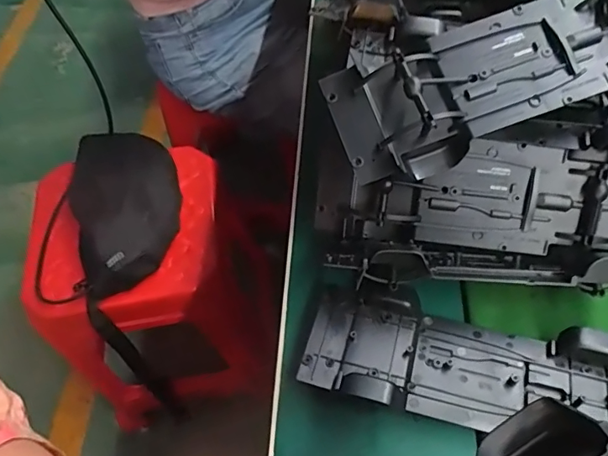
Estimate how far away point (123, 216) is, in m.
0.66
